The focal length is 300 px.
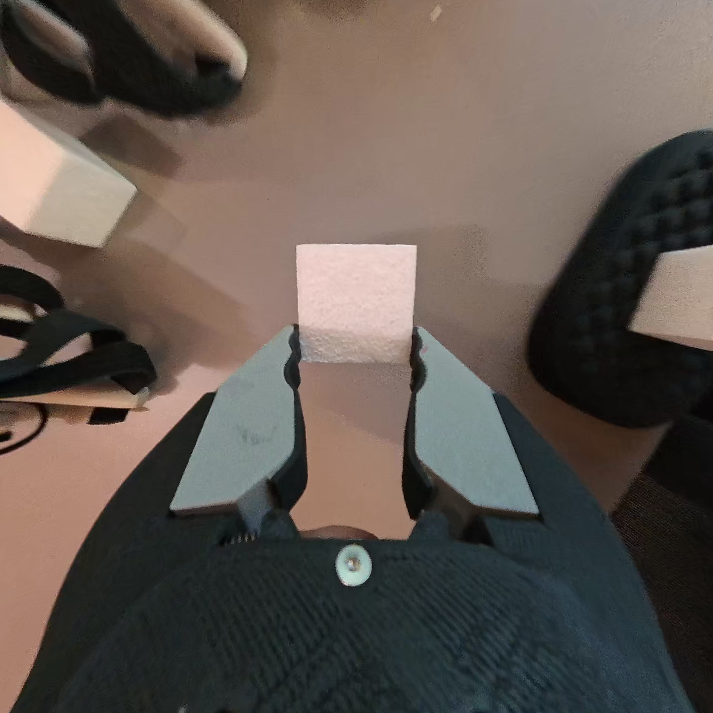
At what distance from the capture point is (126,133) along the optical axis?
0.635 ft

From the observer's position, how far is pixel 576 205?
200 mm

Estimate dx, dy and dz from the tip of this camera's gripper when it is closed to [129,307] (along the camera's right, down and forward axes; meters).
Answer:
(-0.163, -0.020, 0.062)

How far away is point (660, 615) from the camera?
0.20 meters

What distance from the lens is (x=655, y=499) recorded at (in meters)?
0.23

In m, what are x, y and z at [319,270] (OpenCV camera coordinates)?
(-0.015, -0.036, 0.124)

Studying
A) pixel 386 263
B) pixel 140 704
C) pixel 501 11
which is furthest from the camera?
pixel 501 11

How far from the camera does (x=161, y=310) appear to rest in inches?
8.45

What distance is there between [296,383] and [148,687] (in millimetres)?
80

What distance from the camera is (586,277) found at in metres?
0.19

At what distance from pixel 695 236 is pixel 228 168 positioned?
29.8 cm

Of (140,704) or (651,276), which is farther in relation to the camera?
(651,276)

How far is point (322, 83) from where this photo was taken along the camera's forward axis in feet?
0.62

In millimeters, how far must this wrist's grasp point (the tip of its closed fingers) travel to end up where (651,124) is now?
233

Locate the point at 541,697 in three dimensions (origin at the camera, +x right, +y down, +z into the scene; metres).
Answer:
(0.023, 0.043, 0.038)

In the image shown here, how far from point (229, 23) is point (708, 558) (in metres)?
0.46

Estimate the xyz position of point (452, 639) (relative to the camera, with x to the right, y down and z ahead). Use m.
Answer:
(0.014, 0.040, 0.042)

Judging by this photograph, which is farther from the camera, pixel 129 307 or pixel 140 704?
pixel 129 307

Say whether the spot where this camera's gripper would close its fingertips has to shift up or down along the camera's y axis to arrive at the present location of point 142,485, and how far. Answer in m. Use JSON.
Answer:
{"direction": "down", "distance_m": 0.043}

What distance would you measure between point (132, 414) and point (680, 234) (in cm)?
39.3

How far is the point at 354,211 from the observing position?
202 millimetres

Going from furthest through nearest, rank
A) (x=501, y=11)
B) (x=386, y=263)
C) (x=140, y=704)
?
(x=501, y=11), (x=386, y=263), (x=140, y=704)

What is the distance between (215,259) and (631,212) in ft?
0.88

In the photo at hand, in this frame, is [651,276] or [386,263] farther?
[651,276]

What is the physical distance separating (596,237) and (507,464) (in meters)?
0.20

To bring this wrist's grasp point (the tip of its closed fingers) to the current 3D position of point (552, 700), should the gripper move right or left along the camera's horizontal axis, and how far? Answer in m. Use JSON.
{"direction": "right", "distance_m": 0.025}

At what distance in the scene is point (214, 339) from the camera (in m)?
0.22
